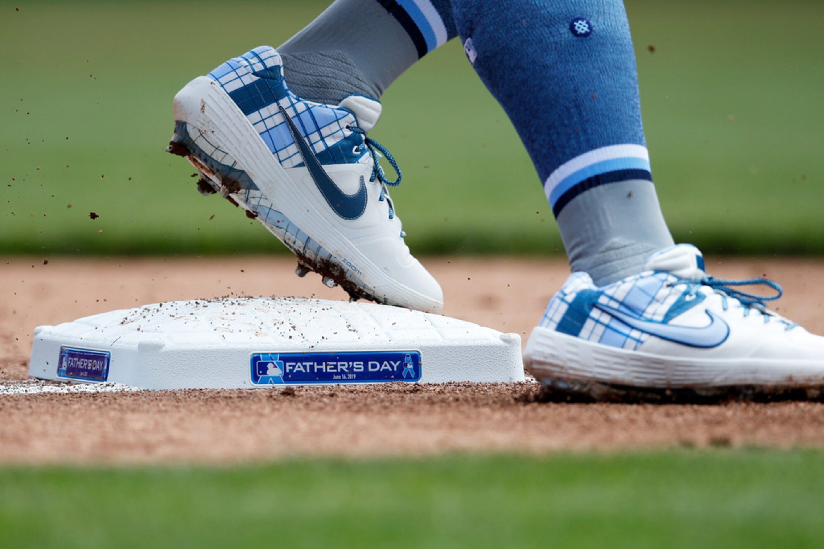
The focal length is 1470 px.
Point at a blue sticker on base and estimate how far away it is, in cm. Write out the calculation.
Pixel: (335, 367)
Endpoints: (251, 369), (419, 365)
Size in pixels = √((419 − 251)² + (369 − 365)²) = 168 px
True size ≈ 15.7 cm
Distance = focal length × true size / size in pixels = 1470 × 15.7 / 168 = 137.4 cm
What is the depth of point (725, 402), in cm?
115.0
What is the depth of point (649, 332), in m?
1.128
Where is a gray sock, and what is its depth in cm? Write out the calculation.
Pixel: (613, 229)
Endpoints: (567, 254), (659, 205)
Size in pixels = √((659 − 567)² + (254 − 205)²) = 104 px
True size ≈ 8.2 cm
Distance = focal length × true size / size in pixels = 1470 × 8.2 / 104 = 115.9 cm
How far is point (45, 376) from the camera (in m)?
1.446
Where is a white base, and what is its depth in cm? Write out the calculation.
Pixel: (280, 338)
Endpoints: (33, 346), (519, 346)
Size in pixels = 519 − 33 = 486 px
True size ≈ 46.0 cm
Distance = focal length × true size / size in pixels = 1470 × 46.0 / 486 = 139.1 cm
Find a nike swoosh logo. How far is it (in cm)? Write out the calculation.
Pixel: (676, 332)
Endpoints: (596, 306), (727, 336)
Size in pixels = √((727 − 596)² + (336 − 306)²) = 134 px
True size ≈ 10.4 cm
Distance = focal length × true size / size in pixels = 1470 × 10.4 / 134 = 114.1 cm
